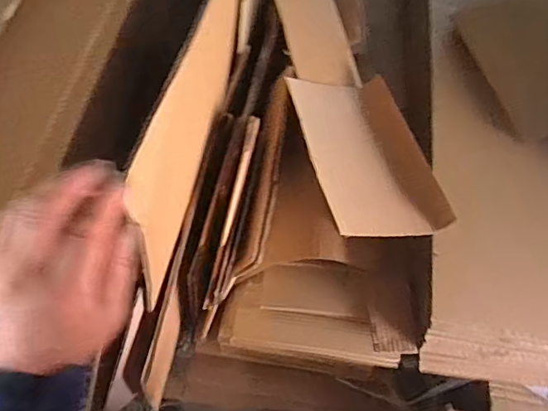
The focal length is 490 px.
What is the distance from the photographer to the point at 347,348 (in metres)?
0.85

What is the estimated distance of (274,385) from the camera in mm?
992

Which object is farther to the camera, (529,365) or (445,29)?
(445,29)

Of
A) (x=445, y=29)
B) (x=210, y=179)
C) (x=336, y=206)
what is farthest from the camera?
(x=445, y=29)

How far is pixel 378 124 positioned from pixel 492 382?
48.2 cm

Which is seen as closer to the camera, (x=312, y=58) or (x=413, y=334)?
(x=413, y=334)

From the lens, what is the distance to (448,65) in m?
1.00

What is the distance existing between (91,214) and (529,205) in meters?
0.86

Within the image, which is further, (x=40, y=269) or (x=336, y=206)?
(x=336, y=206)

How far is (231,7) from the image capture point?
2.929ft

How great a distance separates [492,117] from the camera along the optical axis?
956 mm

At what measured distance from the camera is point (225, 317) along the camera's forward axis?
93.1cm

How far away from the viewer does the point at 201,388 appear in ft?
3.32

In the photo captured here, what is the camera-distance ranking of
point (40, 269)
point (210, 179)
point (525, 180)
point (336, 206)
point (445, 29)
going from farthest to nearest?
point (445, 29), point (525, 180), point (210, 179), point (336, 206), point (40, 269)

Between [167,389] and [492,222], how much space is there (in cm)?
75.0

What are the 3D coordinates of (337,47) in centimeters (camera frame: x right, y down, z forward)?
(12.8, -32.2, 100.2)

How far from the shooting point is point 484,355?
78.4 cm

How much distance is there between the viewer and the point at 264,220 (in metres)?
0.77

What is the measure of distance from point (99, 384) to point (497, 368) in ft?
2.02

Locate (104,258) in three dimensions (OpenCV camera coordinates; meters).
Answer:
(-0.105, 0.033, 0.305)

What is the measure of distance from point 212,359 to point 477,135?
2.285ft

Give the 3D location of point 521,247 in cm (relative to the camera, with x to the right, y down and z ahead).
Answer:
(48.9, 8.3, 97.0)

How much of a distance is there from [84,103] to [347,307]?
0.55 metres
